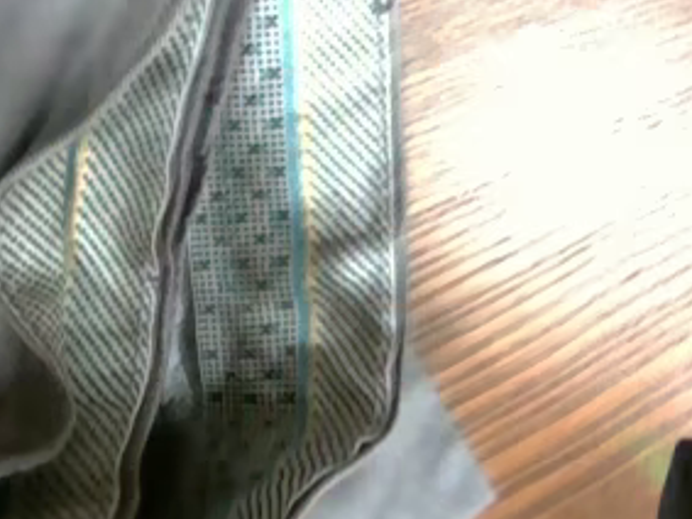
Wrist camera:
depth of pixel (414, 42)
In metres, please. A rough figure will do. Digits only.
0.19
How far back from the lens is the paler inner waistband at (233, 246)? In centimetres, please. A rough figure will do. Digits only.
18
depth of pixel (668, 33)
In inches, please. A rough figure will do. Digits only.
9
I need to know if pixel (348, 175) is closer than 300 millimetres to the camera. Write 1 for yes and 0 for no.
1
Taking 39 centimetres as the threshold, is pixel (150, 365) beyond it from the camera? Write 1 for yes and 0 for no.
0
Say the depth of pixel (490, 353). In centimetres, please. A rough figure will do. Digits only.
25
